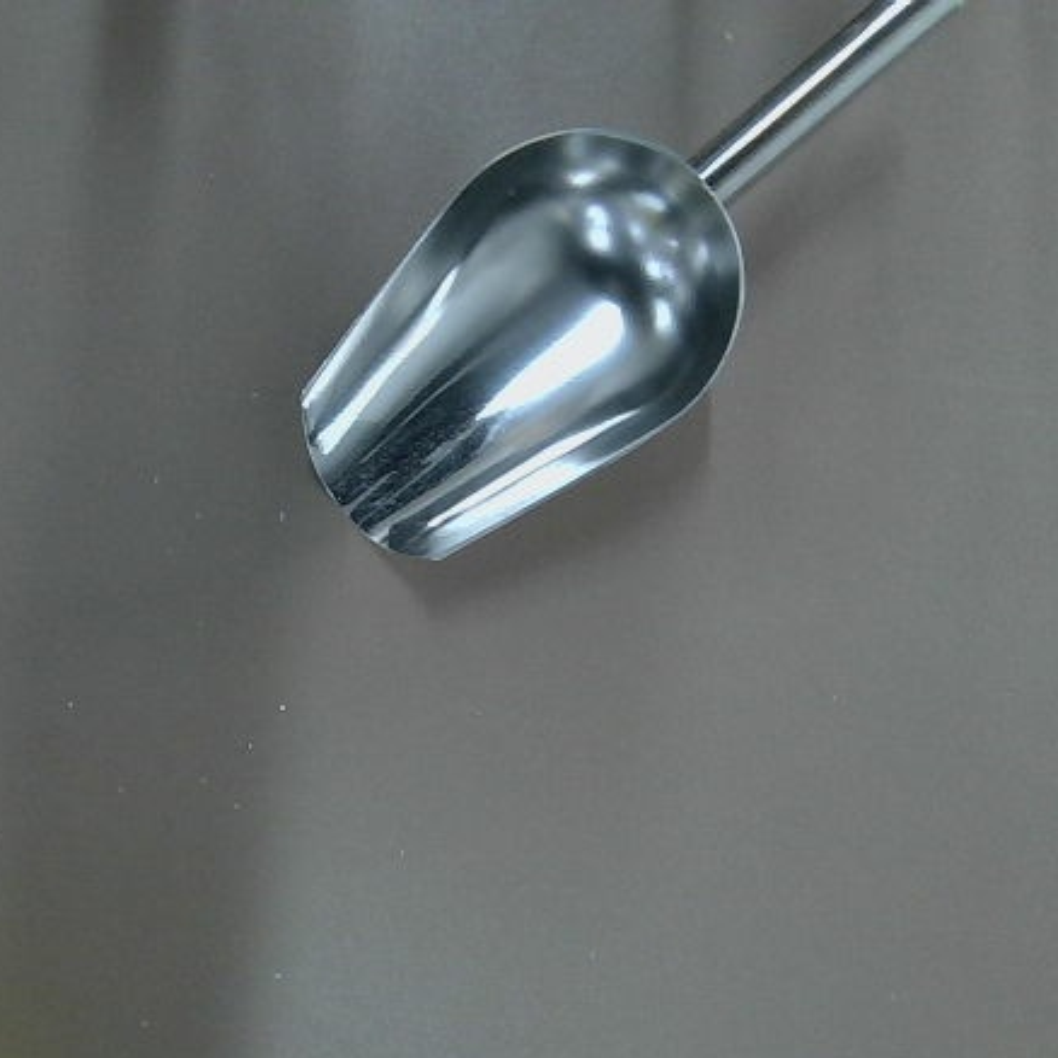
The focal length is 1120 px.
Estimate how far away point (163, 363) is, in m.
0.375
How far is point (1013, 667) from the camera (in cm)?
36.3
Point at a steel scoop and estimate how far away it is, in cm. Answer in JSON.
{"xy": [527, 336], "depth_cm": 34.6}
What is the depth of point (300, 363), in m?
0.374
